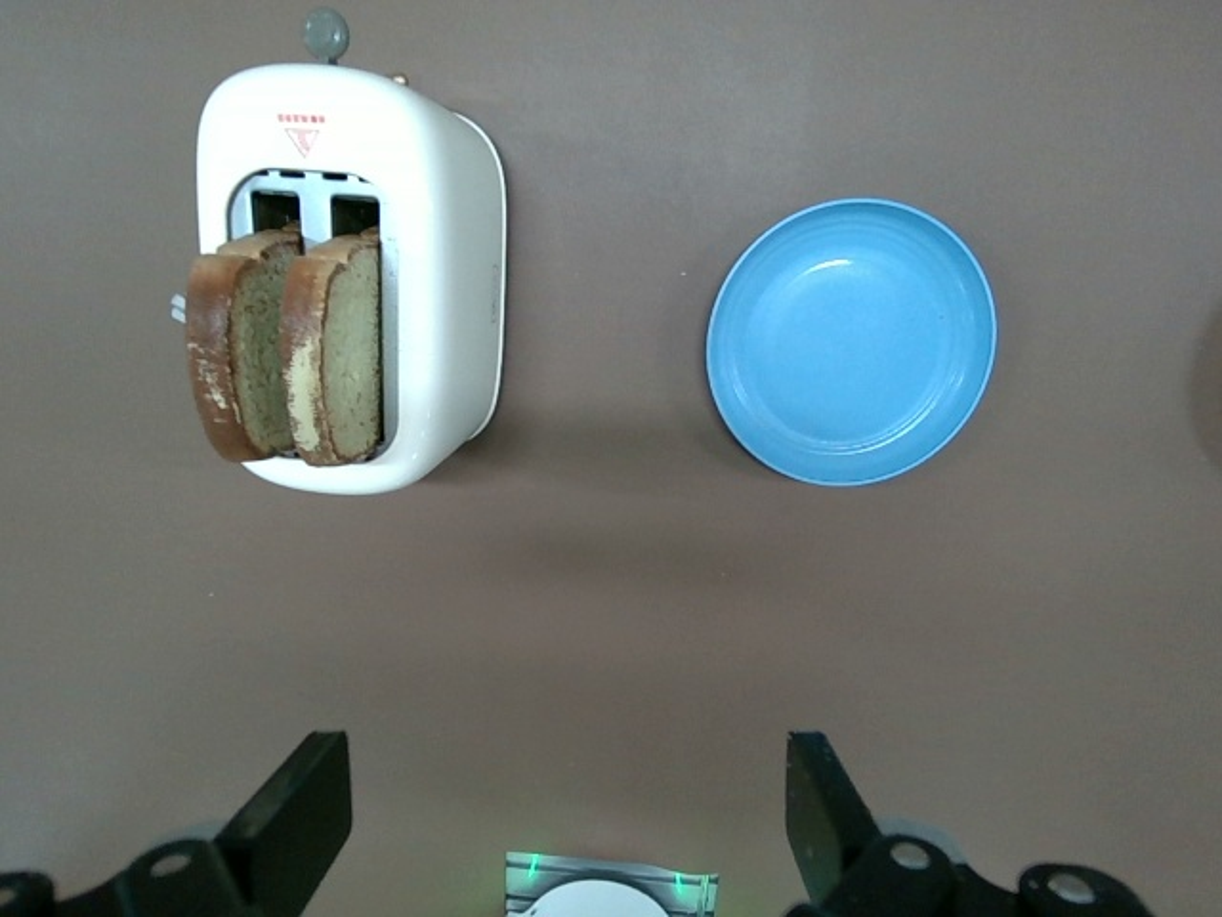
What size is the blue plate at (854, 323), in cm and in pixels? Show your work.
True size: about 19.8 cm
Edges: (707, 341), (995, 341)
Apparent size = 995 - 707 = 288 px
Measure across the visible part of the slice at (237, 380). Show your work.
True size: about 10.5 cm
Edges: (234, 461), (245, 238)
Apparent size = sqrt((245 - 234)^2 + (461 - 238)^2) = 223 px
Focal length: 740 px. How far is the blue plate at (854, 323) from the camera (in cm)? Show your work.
Depth = focal length * true size / apparent size = 740 * 19.8 / 288 = 50.9 cm
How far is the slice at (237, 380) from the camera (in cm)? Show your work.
Depth = focal length * true size / apparent size = 740 * 10.5 / 223 = 34.8 cm
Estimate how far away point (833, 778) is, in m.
0.127
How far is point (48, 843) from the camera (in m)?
0.706
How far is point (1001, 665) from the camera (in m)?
0.596
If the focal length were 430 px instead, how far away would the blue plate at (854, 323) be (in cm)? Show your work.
Depth = focal length * true size / apparent size = 430 * 19.8 / 288 = 29.6 cm
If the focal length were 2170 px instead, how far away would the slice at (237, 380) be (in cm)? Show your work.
Depth = focal length * true size / apparent size = 2170 * 10.5 / 223 = 102.2 cm
